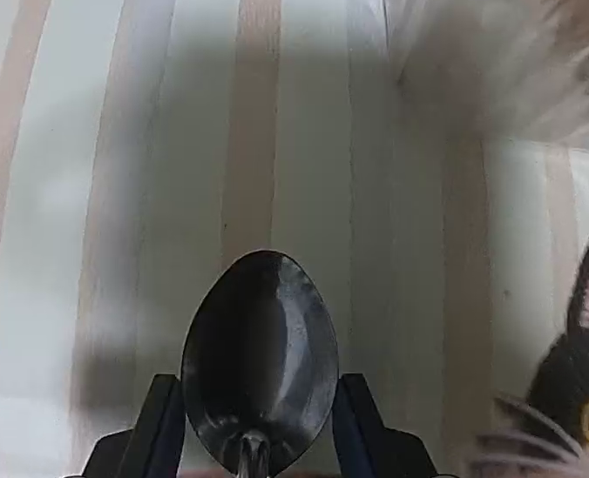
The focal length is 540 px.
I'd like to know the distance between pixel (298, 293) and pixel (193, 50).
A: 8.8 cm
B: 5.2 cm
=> A
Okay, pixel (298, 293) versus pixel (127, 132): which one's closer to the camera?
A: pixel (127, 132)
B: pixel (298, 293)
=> B
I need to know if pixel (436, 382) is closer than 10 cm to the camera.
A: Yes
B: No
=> B
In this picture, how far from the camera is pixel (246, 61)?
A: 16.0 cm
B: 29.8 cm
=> A
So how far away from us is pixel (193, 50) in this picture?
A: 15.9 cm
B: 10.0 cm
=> A
